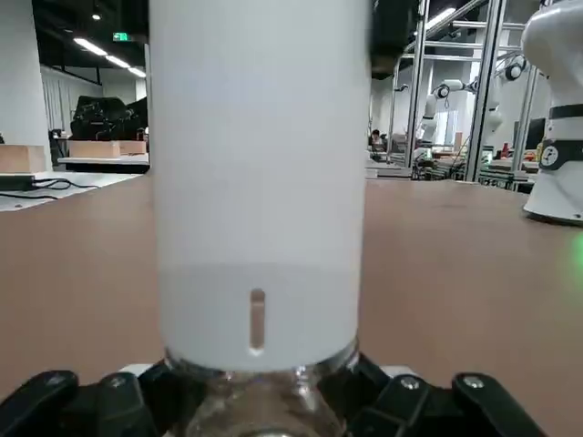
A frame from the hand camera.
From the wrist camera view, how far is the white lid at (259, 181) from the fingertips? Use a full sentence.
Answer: Right now, the white lid at (259, 181) is 3.6 in from the gripper tips.
